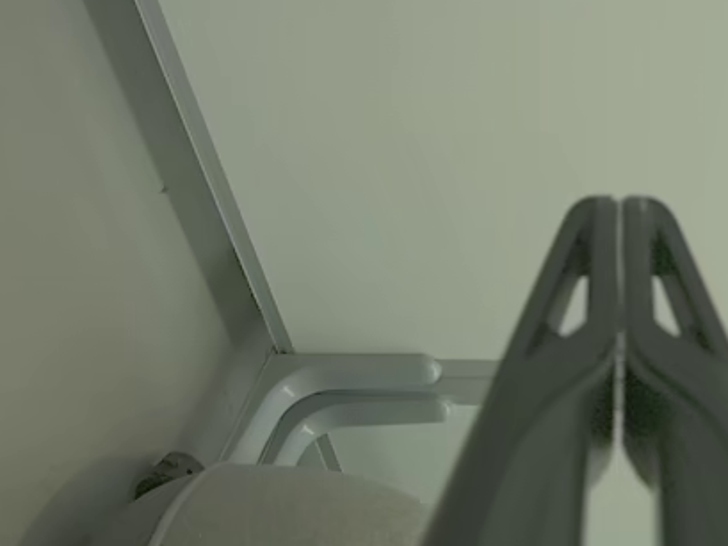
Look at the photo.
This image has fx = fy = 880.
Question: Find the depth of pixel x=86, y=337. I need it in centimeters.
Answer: 80.2cm

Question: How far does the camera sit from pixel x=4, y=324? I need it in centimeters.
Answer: 71.9cm

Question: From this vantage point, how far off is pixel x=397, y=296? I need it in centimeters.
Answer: 87.7cm

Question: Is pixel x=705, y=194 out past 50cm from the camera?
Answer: yes

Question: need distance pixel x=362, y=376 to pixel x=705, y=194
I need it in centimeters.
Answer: 42.6cm

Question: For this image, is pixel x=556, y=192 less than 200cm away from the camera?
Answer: yes

